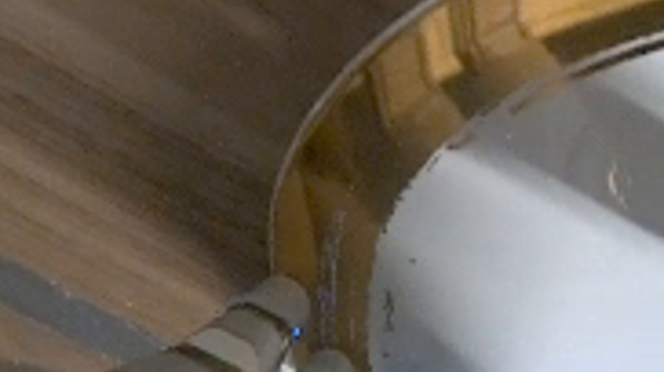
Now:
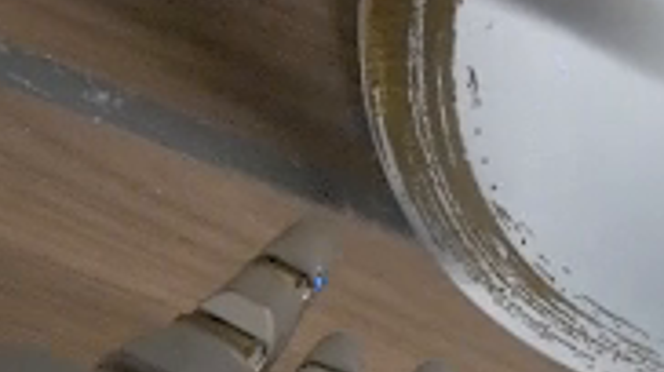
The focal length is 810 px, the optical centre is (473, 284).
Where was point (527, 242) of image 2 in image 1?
out of view
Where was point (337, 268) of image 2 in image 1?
out of view
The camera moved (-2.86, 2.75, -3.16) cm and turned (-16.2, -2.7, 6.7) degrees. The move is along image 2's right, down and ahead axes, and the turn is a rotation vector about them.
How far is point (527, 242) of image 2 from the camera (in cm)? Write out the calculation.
Same point in image 1: out of view, so can't triangulate
Estimated depth: about 25.6 cm
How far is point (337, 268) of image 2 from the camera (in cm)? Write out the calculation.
Same point in image 1: out of view, so can't triangulate
Estimated depth: about 28.5 cm
